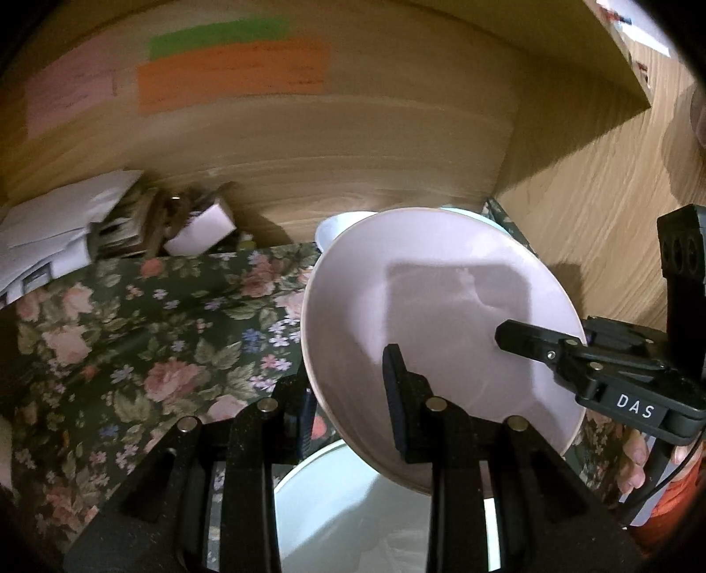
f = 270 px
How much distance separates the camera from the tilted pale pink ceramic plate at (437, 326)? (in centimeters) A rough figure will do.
It's roughly 16 cm from the lens.
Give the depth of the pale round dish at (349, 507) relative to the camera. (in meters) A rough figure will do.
0.15 m from the camera.
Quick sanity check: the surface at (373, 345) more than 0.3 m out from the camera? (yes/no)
No.
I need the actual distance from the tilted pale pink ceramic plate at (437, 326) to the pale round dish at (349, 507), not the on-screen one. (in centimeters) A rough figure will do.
About 15 cm.
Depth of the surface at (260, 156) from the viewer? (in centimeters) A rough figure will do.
Depth: 27 cm.
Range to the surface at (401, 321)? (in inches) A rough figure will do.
Estimated at 6 in.
